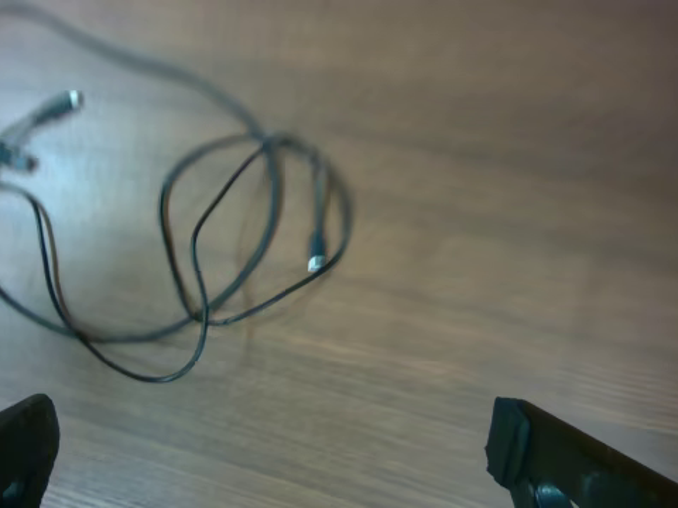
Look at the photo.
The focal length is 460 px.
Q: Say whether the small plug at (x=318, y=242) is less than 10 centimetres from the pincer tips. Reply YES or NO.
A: NO
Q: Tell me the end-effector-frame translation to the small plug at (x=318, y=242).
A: right 2.5 centimetres, down 5.3 centimetres, forward 21.9 centimetres
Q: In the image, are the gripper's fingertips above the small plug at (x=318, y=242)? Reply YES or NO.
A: NO
